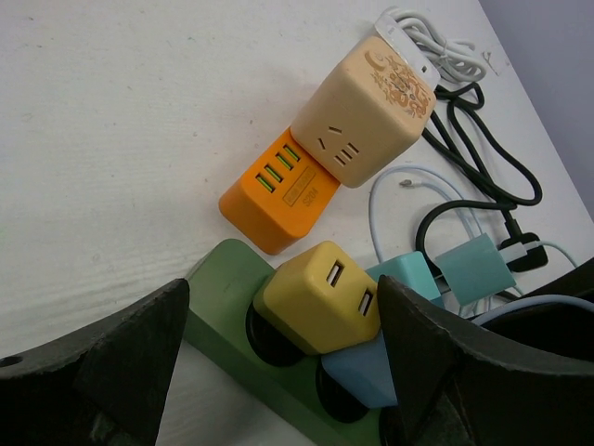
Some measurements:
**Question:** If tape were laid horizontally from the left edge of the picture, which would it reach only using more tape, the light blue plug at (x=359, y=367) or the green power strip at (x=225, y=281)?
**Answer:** the light blue plug

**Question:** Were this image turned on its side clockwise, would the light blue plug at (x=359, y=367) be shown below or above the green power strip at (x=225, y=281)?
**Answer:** below

